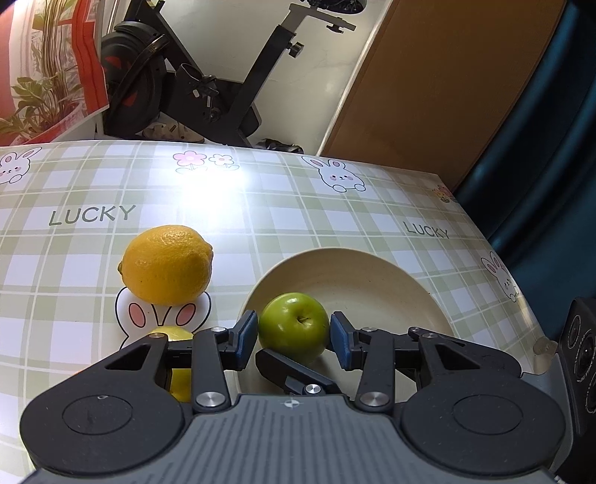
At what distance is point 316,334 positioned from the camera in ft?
0.467

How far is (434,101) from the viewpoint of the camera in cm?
42.8

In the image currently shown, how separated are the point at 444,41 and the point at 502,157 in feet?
0.847

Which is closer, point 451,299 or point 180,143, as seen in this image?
point 451,299

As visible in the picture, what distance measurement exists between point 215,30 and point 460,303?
123.2 centimetres

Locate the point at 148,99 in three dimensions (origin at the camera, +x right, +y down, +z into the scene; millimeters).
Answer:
(-531, -562, 816)

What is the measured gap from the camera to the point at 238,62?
0.946 m

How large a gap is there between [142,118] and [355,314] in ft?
3.513

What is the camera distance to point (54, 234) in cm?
17.9

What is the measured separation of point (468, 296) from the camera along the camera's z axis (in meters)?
0.293

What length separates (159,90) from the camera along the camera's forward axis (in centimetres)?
79.8

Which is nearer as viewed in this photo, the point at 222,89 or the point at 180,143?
the point at 180,143

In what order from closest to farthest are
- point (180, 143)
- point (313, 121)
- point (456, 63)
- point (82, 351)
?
point (82, 351), point (180, 143), point (456, 63), point (313, 121)

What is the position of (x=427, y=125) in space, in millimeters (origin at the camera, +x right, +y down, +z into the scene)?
(267, -251, 466)

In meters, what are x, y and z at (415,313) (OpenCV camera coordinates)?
(0.111, 0.056, 0.233)

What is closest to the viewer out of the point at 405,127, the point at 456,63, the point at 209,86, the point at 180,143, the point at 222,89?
the point at 180,143

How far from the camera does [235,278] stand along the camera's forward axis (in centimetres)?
21.8

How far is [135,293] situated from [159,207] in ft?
0.351

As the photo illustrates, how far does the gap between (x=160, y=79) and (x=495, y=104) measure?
1.002m

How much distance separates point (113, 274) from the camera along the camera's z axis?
182mm

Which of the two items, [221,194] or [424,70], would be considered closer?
[221,194]

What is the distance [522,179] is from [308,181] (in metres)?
0.446

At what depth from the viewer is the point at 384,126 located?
496mm
